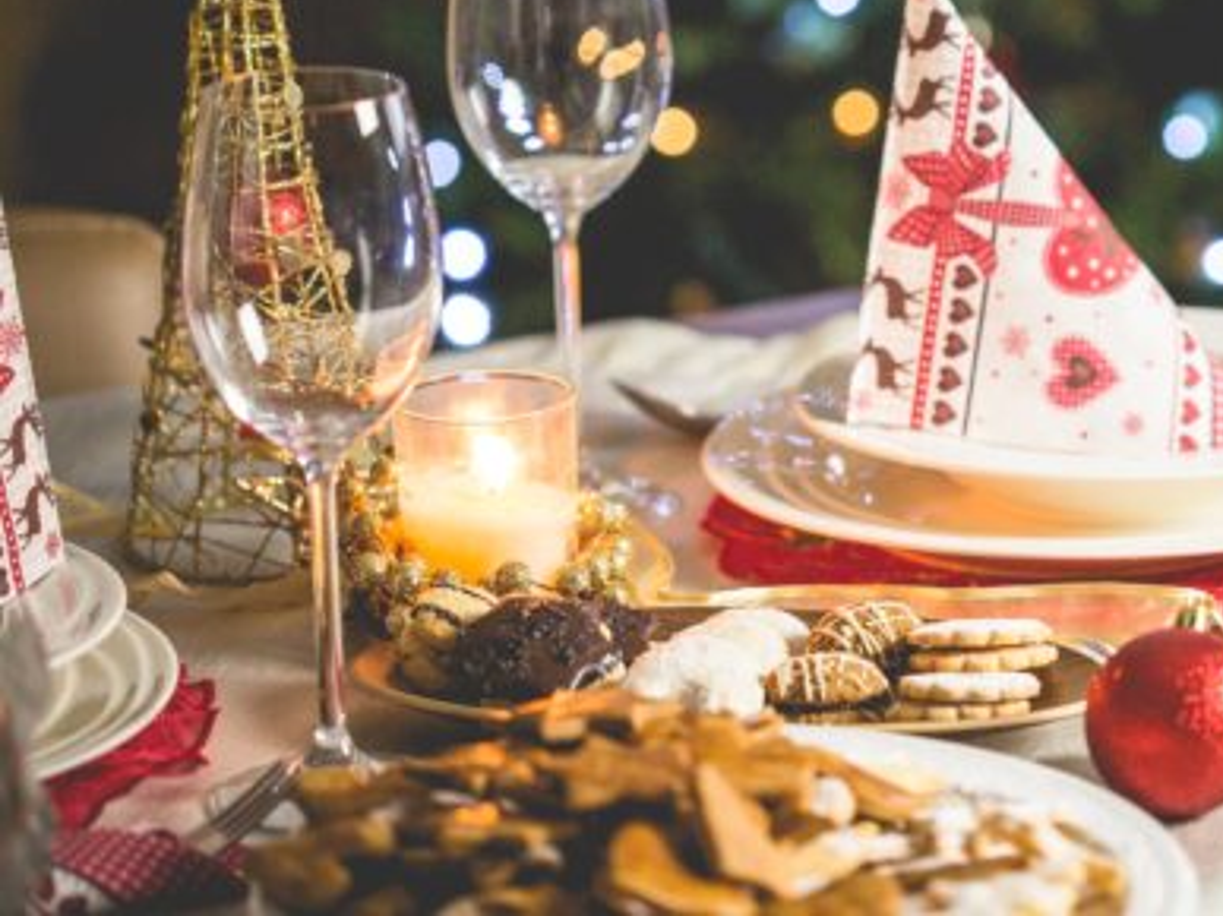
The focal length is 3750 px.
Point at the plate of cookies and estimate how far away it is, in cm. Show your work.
Pixel: (731, 664)
Edges: (365, 652), (1091, 671)
Size in the image = sqrt((1091 - 365)^2 + (671 - 652)^2) = 726 px
Actual size ≈ 24.1 cm
Depth = focal length * actual size / size in the image = 3750 * 24.1 / 726 = 124.5 cm
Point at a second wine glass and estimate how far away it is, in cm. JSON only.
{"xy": [557, 52], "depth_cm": 142.8}
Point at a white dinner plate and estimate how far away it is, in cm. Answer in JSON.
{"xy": [1044, 535], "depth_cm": 139.6}
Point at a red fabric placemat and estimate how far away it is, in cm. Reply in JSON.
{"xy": [1221, 579], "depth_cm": 139.1}
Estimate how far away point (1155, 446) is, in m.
1.404
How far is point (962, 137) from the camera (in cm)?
140.2
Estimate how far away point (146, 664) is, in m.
1.258
